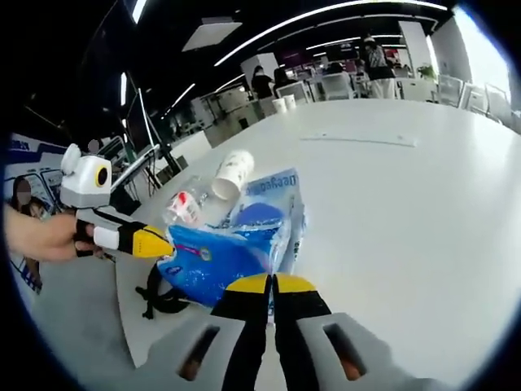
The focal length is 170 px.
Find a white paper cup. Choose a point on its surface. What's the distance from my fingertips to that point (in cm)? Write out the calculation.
Where the fingertips would meet: pixel (282, 268), depth ≈ 12.8 cm
White paper cup: pixel (234, 171), depth ≈ 29.0 cm
Ahead = object depth − fingertip depth = 29.0 − 12.8 = 16.2 cm
Right of the fingertips ≈ -7.1 cm
Down from the fingertips ≈ -10.2 cm
Distance = √(ahead² + right² + down²) = √(16.2² + (-7.1)² + (-10.2)²) = 20.4 cm
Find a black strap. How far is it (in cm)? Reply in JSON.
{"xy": [167, 303], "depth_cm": 15.7}
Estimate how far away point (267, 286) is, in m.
0.088
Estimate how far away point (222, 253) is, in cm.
15.6
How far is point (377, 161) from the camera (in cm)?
25.2
